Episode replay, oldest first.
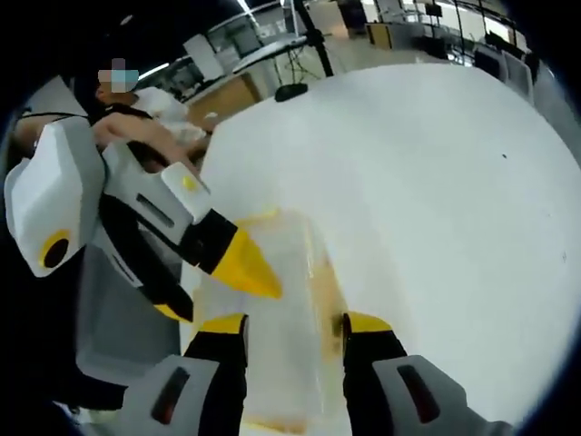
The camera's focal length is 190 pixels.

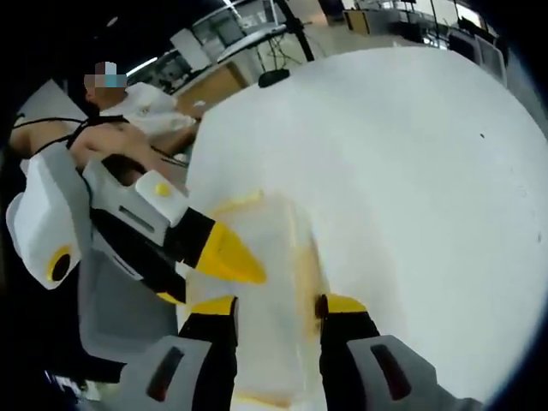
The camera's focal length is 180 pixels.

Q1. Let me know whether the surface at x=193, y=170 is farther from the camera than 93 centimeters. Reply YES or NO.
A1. NO

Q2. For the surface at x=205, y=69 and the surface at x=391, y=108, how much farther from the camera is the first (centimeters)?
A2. Approximately 109.5 centimeters.

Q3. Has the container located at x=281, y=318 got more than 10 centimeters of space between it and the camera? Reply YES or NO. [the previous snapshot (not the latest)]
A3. YES

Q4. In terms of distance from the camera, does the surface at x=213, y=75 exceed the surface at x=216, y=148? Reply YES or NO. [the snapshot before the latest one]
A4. YES

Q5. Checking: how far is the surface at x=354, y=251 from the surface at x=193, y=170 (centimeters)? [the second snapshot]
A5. ~36.6 centimeters

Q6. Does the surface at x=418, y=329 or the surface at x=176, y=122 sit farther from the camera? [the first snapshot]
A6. The surface at x=176, y=122 is further.

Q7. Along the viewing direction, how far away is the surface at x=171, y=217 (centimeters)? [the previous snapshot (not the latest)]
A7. The camera is 7.8 centimeters from the surface at x=171, y=217.

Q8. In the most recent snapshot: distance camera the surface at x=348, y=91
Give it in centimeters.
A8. Looks like 29.2 centimeters.

